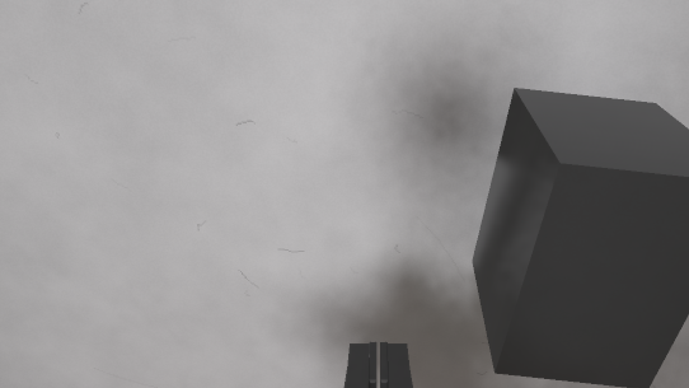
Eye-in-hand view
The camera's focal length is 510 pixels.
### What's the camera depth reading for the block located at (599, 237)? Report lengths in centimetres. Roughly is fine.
15 centimeters

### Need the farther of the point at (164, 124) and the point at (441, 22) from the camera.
The point at (164, 124)

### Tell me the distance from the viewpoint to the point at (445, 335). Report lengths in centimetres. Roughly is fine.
27 centimeters

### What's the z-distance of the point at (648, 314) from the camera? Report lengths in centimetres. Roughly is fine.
17 centimeters

